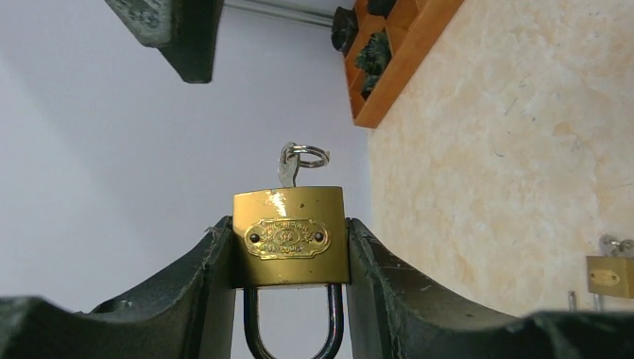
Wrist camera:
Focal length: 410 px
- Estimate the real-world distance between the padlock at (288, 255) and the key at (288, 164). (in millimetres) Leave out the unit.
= 33
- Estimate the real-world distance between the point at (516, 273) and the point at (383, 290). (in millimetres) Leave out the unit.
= 417
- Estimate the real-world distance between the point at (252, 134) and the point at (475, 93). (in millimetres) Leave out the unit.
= 429
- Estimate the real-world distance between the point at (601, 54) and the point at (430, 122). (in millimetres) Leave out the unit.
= 270
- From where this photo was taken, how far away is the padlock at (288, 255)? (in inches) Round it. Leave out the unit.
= 5
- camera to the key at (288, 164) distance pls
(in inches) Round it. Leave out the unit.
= 6
